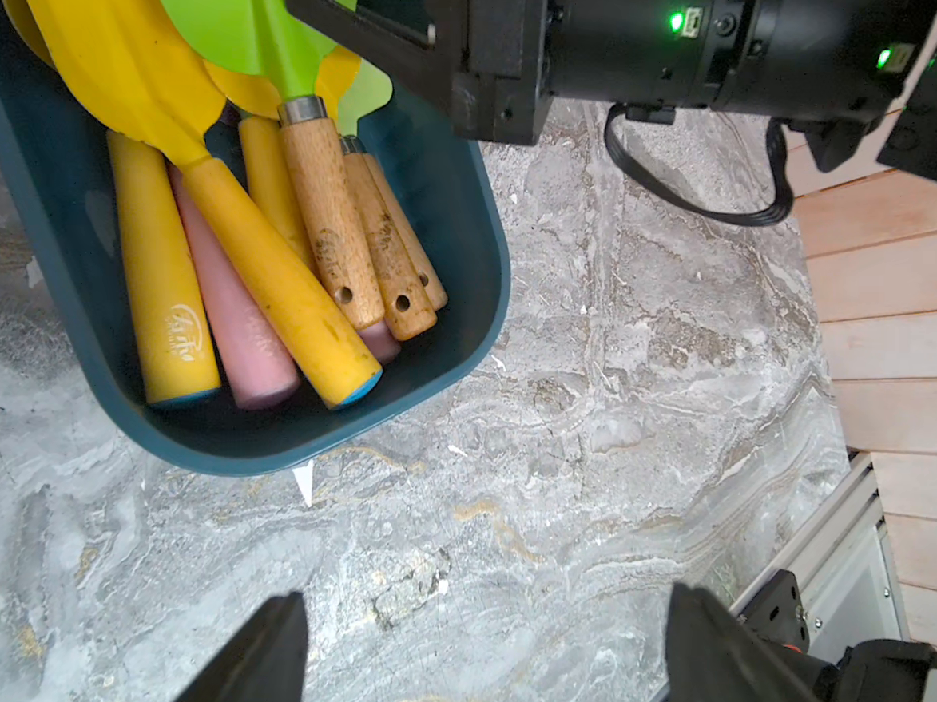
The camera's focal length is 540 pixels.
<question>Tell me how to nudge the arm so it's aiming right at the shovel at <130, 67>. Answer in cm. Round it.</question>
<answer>12 centimetres to the left; 7 centimetres up</answer>
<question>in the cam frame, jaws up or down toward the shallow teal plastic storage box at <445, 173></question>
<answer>up</answer>
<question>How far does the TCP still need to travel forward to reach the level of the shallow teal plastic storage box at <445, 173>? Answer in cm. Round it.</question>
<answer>around 18 centimetres</answer>
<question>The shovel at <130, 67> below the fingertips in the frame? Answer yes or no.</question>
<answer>no</answer>
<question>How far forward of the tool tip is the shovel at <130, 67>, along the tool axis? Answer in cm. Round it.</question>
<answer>around 14 centimetres</answer>
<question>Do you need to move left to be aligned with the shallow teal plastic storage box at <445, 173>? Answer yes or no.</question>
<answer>yes</answer>
